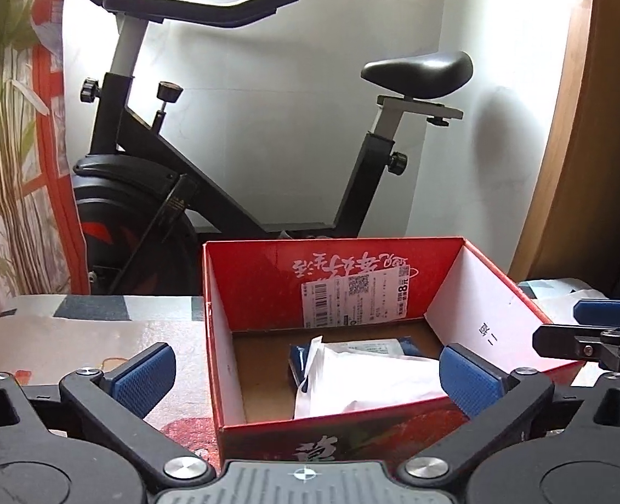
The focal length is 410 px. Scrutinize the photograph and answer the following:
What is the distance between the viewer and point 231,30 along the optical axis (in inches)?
37.97

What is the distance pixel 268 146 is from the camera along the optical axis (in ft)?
3.719

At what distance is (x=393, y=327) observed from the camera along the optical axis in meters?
0.499

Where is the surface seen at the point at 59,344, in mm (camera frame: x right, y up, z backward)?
(-297, -110, -413)

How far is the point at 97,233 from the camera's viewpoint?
855 mm

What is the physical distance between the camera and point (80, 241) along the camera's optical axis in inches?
28.61

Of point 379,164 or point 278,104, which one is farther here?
point 278,104

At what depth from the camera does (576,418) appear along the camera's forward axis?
0.067 m

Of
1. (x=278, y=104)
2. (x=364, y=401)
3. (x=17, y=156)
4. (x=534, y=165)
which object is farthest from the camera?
(x=278, y=104)

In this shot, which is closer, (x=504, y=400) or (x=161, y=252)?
(x=504, y=400)

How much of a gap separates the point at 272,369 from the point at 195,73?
88.3cm

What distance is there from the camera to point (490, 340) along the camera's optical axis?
1.325 ft

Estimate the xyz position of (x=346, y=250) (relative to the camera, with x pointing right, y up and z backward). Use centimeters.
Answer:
(4.0, 0.2, -44.4)

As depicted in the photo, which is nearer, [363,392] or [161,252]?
[363,392]

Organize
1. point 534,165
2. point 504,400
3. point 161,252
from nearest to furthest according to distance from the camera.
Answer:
point 504,400, point 534,165, point 161,252

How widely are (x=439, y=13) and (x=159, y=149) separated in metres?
0.869

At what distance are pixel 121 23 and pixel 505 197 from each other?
882mm

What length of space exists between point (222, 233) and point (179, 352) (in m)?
0.521

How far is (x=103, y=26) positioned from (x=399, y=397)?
111.5 centimetres

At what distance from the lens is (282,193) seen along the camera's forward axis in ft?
3.951

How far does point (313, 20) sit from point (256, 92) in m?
0.256

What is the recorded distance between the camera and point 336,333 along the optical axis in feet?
1.575

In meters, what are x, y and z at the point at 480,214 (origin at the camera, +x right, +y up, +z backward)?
(0.406, 0.088, -0.916)
